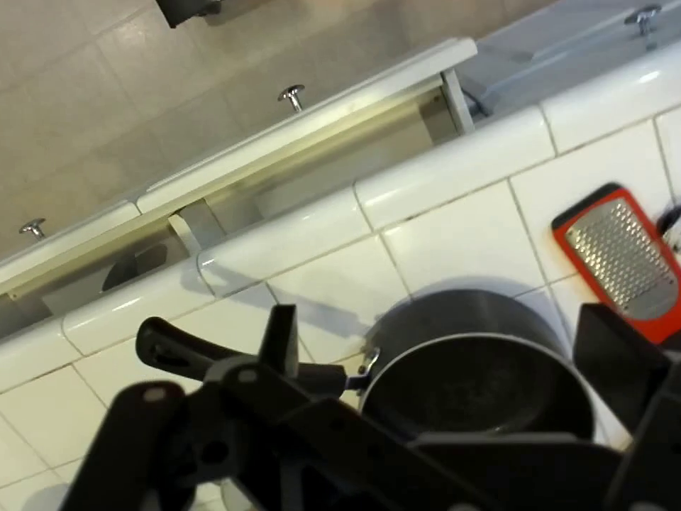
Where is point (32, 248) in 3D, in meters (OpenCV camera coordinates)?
(-0.317, -0.007, 0.538)

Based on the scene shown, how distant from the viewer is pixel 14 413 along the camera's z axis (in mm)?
547

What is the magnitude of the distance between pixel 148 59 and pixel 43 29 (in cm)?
26.7

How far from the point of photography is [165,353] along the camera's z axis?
36.5 centimetres

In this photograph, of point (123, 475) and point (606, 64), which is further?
point (606, 64)

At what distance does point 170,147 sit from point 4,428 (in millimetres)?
1024

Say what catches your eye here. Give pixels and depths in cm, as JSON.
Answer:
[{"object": "red grater", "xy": [626, 258], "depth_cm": 42.5}]

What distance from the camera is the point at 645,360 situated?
125mm

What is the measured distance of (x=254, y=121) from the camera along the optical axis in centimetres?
141.1

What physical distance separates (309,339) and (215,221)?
0.18 metres

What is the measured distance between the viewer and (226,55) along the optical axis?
1.34m

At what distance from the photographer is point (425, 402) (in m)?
0.50

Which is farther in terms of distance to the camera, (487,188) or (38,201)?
(38,201)

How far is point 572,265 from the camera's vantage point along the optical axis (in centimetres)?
44.1

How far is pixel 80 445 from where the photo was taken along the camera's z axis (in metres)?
0.56

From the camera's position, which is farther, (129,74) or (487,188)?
(129,74)

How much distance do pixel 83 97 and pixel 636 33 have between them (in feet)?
4.42

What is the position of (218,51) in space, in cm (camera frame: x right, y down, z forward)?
(-31.2, -52.1, 133.5)
